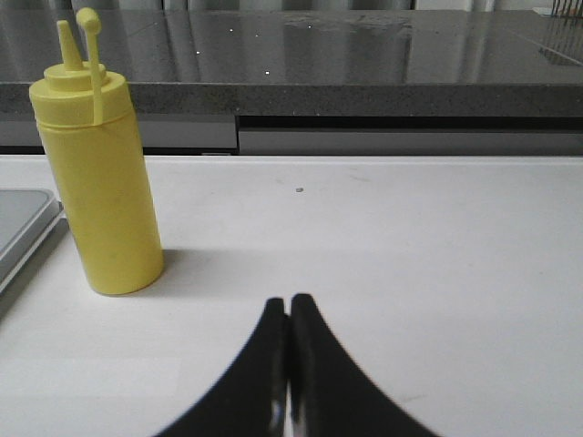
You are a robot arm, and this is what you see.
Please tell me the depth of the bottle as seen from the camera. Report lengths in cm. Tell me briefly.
Somewhere near 28.1 cm.
